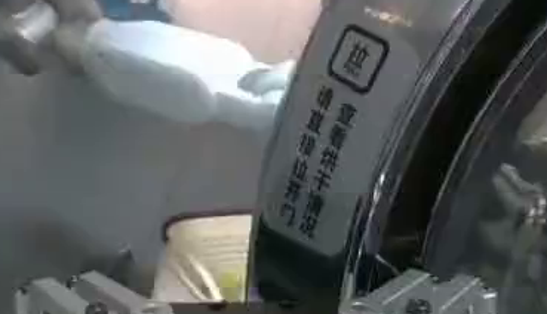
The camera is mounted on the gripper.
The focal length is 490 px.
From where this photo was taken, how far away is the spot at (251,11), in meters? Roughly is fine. 3.5 m
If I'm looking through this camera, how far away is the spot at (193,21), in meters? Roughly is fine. 3.4 m
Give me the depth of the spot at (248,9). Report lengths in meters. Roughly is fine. 3.5 m
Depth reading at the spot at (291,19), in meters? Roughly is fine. 3.5 m
